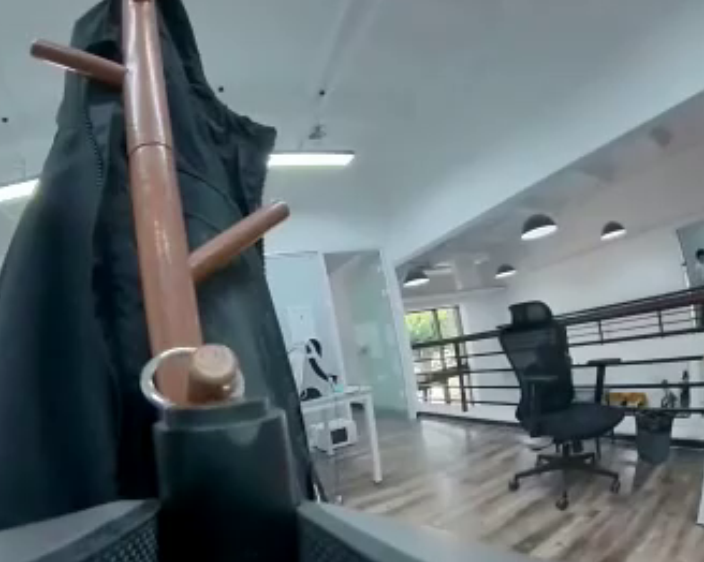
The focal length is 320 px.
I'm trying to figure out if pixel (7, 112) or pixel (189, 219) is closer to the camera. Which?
pixel (189, 219)
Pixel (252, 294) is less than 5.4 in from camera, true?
no
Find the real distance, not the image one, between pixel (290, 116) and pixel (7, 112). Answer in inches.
113.6
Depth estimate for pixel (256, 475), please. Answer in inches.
2.9
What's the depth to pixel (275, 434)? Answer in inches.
3.3
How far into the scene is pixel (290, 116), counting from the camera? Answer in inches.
140.2
